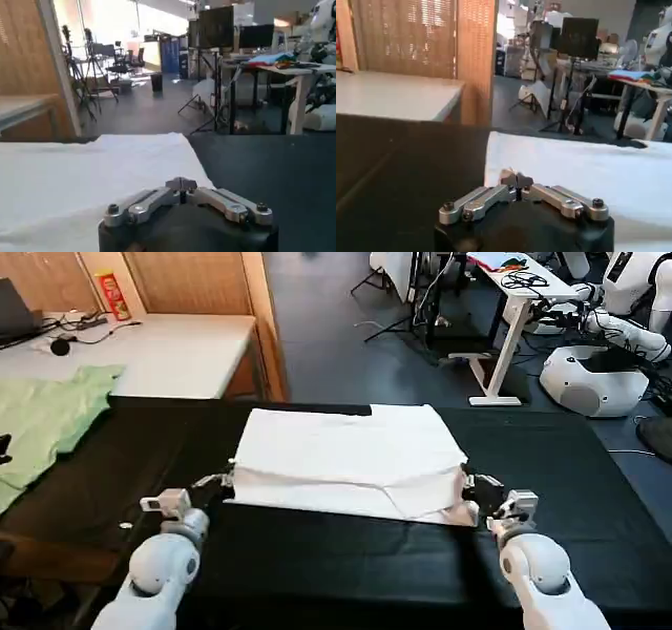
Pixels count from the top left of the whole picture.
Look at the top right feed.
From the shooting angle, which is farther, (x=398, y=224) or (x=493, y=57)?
(x=493, y=57)

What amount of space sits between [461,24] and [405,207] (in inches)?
41.24

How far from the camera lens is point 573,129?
263.5 cm

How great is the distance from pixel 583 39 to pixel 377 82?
6.517 feet

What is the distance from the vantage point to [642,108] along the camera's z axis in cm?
292.6

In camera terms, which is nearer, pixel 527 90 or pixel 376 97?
pixel 376 97

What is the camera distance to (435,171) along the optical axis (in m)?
0.36

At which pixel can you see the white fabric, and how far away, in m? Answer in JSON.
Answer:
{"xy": [596, 178], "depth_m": 0.382}

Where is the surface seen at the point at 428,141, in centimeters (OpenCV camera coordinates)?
(-15.3, 3.1, 45.9)

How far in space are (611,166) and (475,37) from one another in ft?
2.74

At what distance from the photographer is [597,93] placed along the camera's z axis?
4115 millimetres

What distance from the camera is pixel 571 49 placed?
2.33 m

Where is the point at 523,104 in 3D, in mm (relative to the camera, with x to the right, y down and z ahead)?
(339, -380, 4000)

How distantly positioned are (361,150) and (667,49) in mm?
3192

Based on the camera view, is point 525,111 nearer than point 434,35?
No

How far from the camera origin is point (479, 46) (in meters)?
1.01

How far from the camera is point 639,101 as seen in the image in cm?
297.5

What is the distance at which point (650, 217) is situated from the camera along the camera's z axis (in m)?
0.30
